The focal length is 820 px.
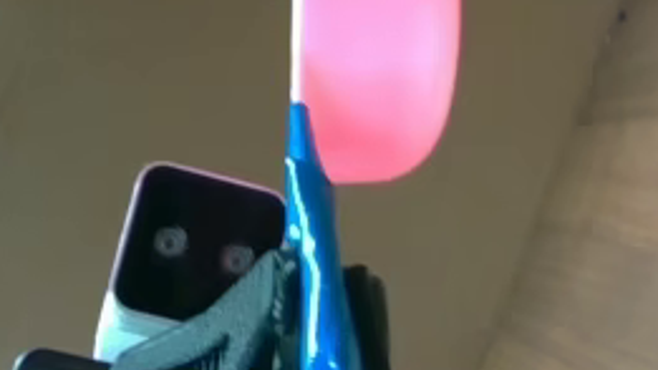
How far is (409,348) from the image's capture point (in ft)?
2.80

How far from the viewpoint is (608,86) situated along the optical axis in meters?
0.80

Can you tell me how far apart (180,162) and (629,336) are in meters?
0.43

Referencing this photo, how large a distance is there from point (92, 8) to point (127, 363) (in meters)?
0.69

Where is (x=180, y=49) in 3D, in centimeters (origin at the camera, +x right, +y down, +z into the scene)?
(-15.0, -13.6, 80.2)

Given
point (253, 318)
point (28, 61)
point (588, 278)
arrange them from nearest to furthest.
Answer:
1. point (253, 318)
2. point (588, 278)
3. point (28, 61)

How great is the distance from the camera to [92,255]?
2.671ft

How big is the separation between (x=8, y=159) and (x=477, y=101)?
0.47 m

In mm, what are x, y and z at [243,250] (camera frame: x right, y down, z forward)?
(-23, 17, 219)

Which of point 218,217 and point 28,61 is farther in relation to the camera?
point 28,61

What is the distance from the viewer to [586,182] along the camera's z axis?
778 millimetres

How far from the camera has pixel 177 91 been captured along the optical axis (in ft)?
2.64

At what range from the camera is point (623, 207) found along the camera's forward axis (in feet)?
2.28

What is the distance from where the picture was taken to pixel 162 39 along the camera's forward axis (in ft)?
2.62

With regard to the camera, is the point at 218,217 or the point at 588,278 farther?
the point at 588,278

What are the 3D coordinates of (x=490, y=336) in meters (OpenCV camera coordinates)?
(0.161, 0.152, 0.856)

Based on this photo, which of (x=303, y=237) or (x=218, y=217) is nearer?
(x=303, y=237)

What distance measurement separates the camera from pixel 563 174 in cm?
83.1

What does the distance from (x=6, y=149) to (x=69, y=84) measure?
0.09m

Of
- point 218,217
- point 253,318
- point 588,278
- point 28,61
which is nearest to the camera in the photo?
point 253,318

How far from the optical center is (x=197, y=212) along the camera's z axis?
0.22 m

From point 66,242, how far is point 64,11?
0.23m

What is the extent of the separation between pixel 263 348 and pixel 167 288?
103mm
